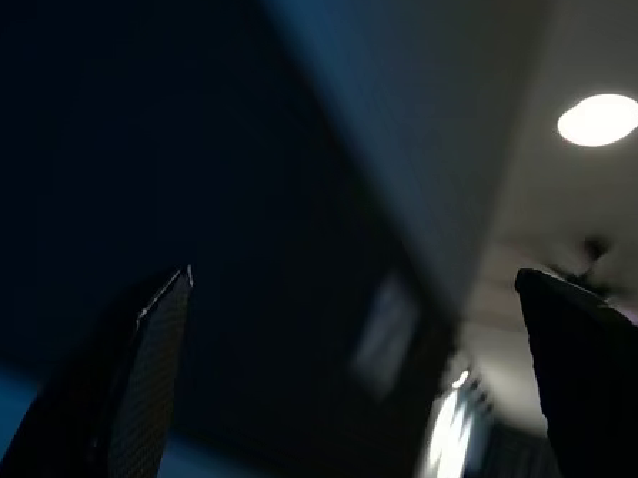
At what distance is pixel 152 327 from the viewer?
8.7 centimetres

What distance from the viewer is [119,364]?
0.077 metres

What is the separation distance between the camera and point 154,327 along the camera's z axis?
0.088 meters

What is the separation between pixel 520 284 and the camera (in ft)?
0.368

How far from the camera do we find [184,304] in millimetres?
109

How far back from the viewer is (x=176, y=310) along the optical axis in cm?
10.2
